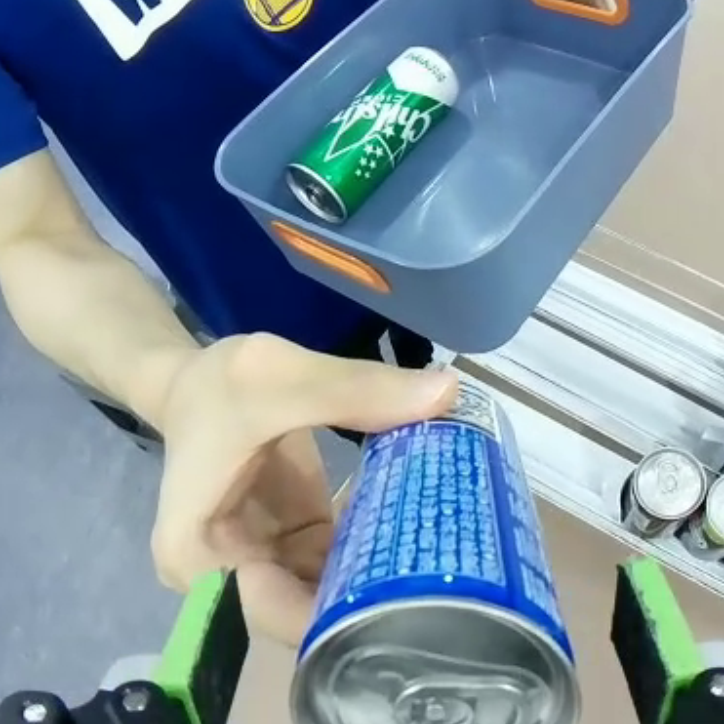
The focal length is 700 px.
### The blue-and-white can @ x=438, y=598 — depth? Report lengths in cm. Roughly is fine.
~14 cm

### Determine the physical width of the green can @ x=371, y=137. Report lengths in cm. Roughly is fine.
~5 cm

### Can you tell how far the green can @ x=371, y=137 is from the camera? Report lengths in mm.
~428 mm

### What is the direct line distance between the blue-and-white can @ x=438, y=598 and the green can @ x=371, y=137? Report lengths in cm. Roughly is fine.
~35 cm

